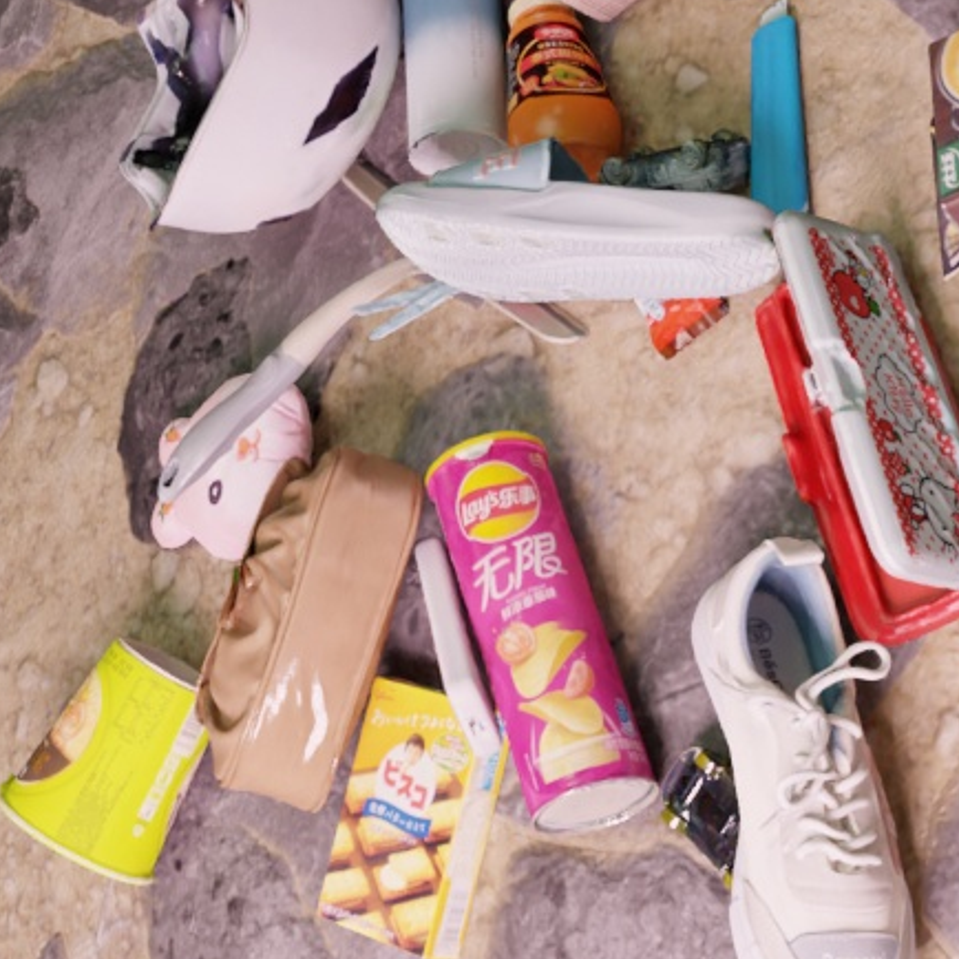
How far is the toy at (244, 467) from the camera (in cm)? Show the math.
Opposite edges: (297, 388), (161, 547)
Actual size parallel to the image plane ≈ 13.6 cm
Size in pixels = √((297 - 161)² + (547 - 388)²) = 209 px
Focal length ≈ 2030 px
Depth = focal length × actual size / size in pixels = 2030 × 13.6 / 209 = 132.1 cm
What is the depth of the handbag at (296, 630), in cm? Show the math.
Opposite edges: (365, 452), (247, 792)
Actual size parallel to the image plane ≈ 20.8 cm
Size in pixels = √((365 - 247)² + (792 - 452)²) = 360 px
Depth = focal length × actual size / size in pixels = 2030 × 20.8 / 360 = 117.3 cm
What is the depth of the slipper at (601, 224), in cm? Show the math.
Opposite edges: (378, 224), (774, 224)
Actual size parallel to the image plane ≈ 21.7 cm
Size in pixels = 774 - 378 = 396 px
Depth = focal length × actual size / size in pixels = 2030 × 21.7 / 396 = 111.2 cm
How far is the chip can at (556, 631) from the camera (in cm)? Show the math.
Opposite edges: (477, 435), (602, 829)
Actual size parallel to the image plane ≈ 22.3 cm
Size in pixels = √((602 - 477)² + (829 - 435)²) = 413 px
Depth = focal length × actual size / size in pixels = 2030 × 22.3 / 413 = 109.6 cm
